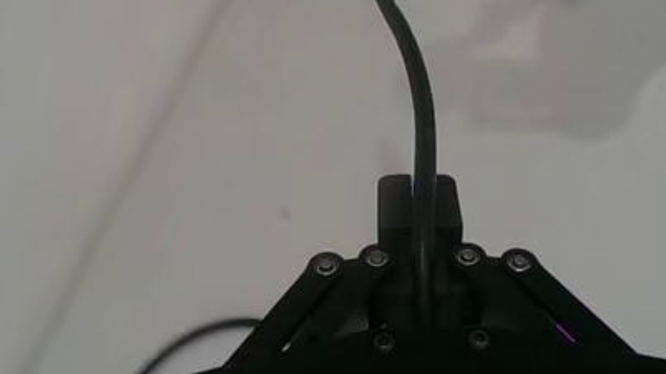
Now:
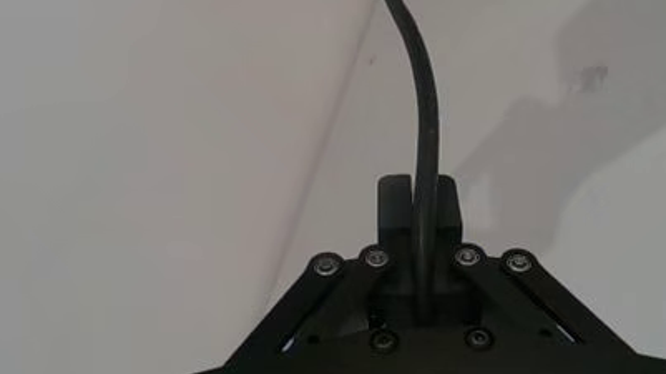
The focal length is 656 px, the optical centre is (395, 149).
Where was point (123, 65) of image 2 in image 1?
out of view
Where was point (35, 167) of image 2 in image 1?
out of view
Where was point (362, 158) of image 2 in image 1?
out of view
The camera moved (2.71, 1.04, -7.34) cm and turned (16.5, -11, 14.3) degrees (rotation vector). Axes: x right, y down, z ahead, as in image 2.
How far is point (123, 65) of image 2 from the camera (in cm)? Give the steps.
Same point in image 1: out of view, so can't triangulate
Depth by eye ≈ 55.6 cm
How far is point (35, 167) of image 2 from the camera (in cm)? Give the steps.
Same point in image 1: out of view, so can't triangulate
Depth by eye ≈ 47.7 cm
